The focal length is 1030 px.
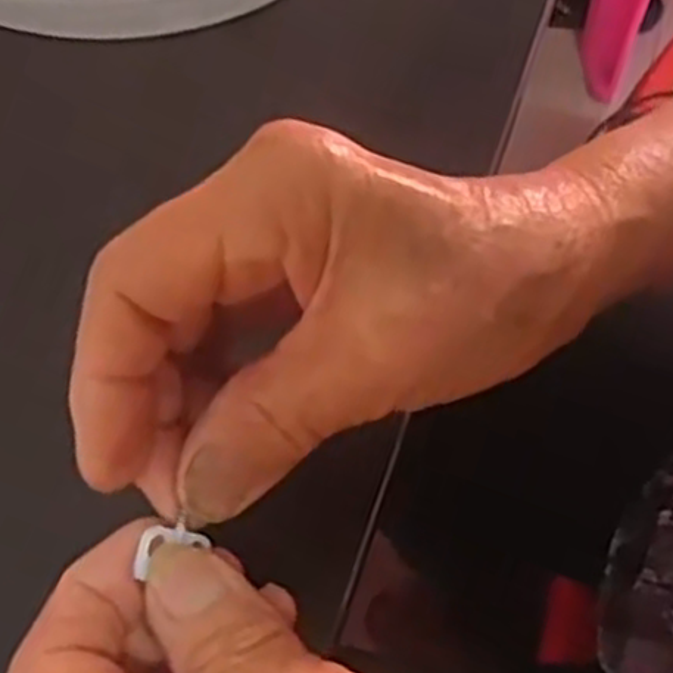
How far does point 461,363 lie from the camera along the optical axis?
0.693 feet

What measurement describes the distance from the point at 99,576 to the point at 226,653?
3.2cm

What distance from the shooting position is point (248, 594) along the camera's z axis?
0.22 metres

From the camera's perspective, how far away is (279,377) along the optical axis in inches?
8.55

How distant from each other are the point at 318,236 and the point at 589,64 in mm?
1218

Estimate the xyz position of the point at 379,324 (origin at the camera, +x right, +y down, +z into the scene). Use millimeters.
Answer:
(9, -2, 205)

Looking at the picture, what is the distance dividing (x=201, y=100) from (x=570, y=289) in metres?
0.19

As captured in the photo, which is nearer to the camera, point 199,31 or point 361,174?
point 361,174

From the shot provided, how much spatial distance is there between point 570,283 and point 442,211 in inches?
1.33

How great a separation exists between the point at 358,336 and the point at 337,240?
0.065 ft

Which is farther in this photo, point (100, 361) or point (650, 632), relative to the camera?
point (650, 632)

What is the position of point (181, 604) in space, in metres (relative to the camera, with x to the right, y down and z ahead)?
(-0.032, 0.055, 0.216)

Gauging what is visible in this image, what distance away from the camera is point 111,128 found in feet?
1.17

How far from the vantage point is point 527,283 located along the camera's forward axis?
0.711 ft

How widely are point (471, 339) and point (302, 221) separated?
4.2 centimetres

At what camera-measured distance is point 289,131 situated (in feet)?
0.68

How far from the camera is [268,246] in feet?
0.67

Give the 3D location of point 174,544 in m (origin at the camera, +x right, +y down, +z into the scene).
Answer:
(-0.034, 0.044, 0.223)

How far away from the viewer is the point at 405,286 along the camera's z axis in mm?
207

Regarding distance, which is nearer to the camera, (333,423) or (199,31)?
(333,423)

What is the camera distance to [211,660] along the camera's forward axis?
0.673 feet
